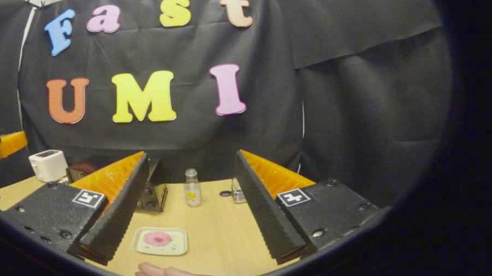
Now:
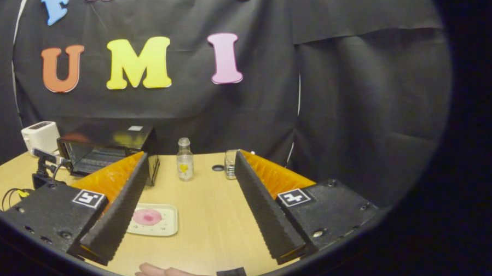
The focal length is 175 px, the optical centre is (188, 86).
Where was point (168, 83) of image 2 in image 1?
[173, 116]
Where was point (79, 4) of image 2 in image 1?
[82, 35]
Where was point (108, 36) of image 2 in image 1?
[112, 70]
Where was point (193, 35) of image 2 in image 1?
[195, 68]
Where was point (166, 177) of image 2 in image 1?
[175, 204]
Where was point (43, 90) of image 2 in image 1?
[50, 121]
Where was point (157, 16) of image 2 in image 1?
[160, 49]
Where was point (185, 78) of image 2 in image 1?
[189, 111]
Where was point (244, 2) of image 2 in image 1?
[244, 30]
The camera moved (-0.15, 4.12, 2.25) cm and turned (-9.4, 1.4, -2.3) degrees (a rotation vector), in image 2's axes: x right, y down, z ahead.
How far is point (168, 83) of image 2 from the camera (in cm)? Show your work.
In image 1: (173, 116)
Lens distortion: too large to triangulate
Depth ≈ 90.6 cm
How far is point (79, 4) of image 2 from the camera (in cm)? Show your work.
In image 1: (82, 35)
Lens distortion: too large to triangulate
Depth ≈ 81.7 cm
